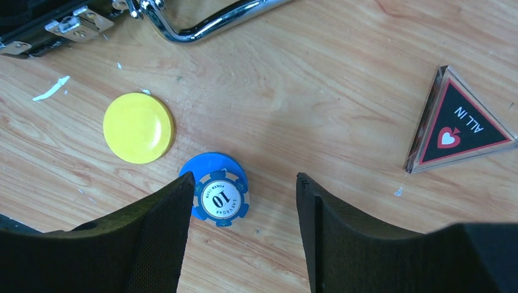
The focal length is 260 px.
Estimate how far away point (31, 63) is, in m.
0.187
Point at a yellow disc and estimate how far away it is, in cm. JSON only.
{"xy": [138, 127], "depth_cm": 18.2}
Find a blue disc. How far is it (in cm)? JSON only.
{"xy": [207, 162], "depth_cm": 18.2}
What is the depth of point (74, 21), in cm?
14.5
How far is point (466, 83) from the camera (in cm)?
16.5
